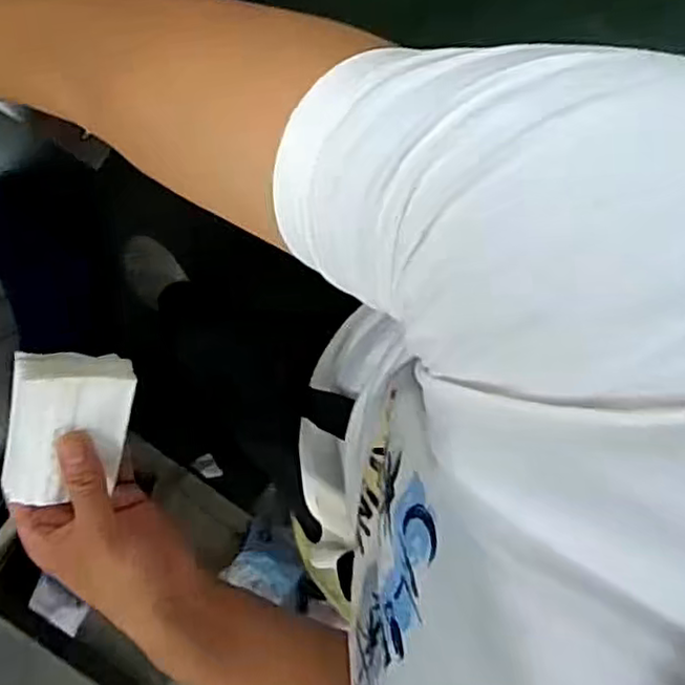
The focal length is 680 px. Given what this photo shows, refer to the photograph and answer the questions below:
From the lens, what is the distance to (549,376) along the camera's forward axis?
0.182m

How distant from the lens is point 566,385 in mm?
180

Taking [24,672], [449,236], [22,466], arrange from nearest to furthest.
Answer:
1. [449,236]
2. [22,466]
3. [24,672]

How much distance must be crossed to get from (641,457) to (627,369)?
0.019m

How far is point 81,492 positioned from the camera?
16.12 inches

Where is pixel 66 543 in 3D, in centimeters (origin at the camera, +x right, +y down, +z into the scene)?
(-17.6, 12.4, 41.8)

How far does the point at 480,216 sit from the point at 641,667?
0.111 meters

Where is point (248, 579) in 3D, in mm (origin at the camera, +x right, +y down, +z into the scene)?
(-174, 383, 1185)

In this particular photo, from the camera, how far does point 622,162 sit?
0.172 metres

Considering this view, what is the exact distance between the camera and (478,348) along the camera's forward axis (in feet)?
0.634

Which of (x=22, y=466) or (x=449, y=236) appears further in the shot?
(x=22, y=466)

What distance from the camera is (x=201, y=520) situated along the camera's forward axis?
1171 mm

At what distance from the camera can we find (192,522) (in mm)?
1165

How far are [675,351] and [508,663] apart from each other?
0.108 m

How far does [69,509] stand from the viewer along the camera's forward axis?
16.52 inches

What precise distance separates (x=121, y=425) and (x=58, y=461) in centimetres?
4.4

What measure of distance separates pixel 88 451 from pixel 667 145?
1.164 feet

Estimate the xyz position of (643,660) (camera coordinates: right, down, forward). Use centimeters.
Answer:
(6.5, 7.0, 18.9)

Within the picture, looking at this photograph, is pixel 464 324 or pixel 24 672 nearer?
pixel 464 324

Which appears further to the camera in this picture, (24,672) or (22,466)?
(24,672)

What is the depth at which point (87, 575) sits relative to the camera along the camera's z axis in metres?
0.414

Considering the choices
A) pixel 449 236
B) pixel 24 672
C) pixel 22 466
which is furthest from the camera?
pixel 24 672
